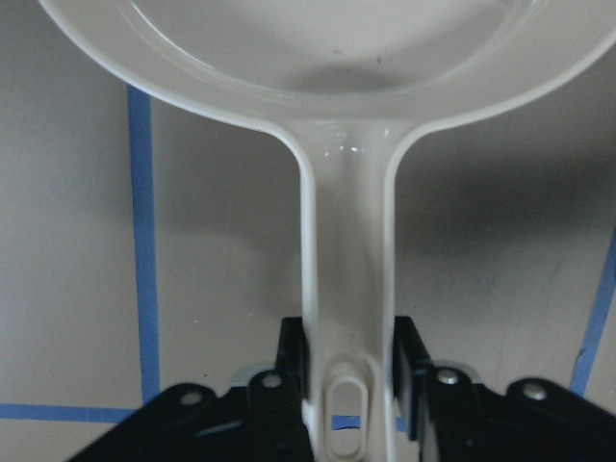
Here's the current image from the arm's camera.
What's the depth to the spot at pixel (507, 191)?
Answer: about 21.8 cm
What's the spatial distance between the spot at pixel (381, 318) and the spot at pixel (157, 348)?
Answer: about 13.9 cm
In terms of distance from the camera, does the spot at pixel (347, 231) exceed the spot at pixel (549, 348)? Return a boolean.
Answer: false
